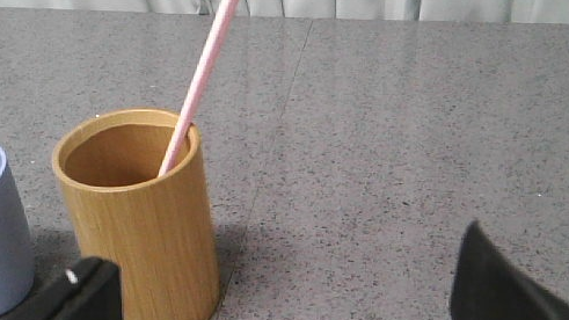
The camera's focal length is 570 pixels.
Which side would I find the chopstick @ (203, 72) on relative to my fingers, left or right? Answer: left
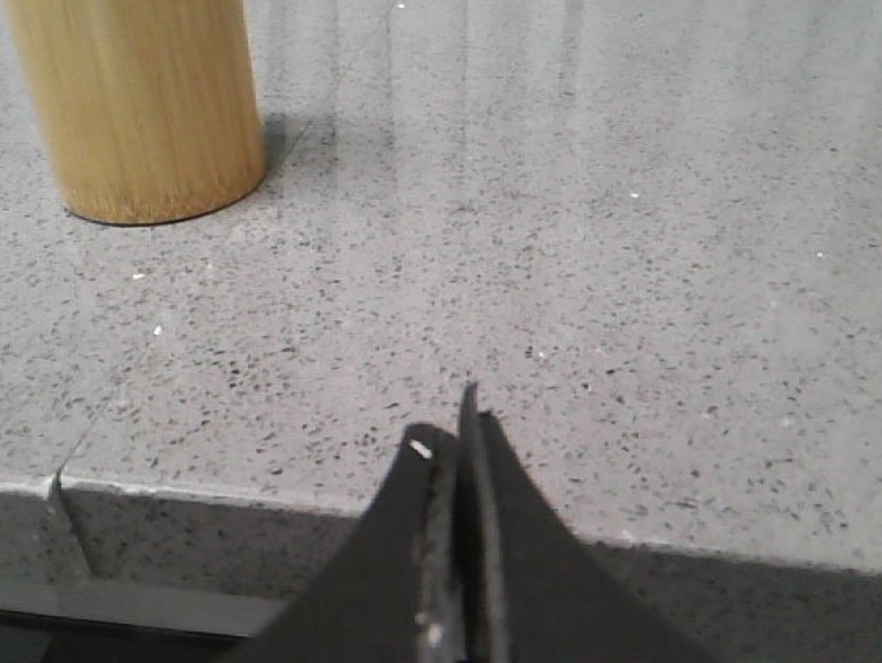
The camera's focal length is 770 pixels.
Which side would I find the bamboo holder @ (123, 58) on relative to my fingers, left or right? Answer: left
